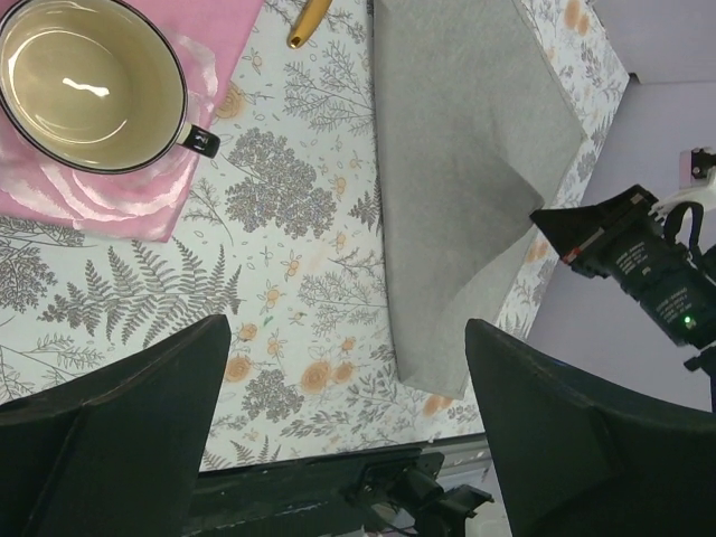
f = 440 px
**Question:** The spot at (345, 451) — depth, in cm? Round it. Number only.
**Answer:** 59

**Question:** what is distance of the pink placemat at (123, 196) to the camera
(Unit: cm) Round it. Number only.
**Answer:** 31

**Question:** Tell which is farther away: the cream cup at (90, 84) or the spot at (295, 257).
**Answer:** spot at (295, 257)

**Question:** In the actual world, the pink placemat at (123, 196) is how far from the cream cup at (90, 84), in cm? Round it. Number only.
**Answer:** 7

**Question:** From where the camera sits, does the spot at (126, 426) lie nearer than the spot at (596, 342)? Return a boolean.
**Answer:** True

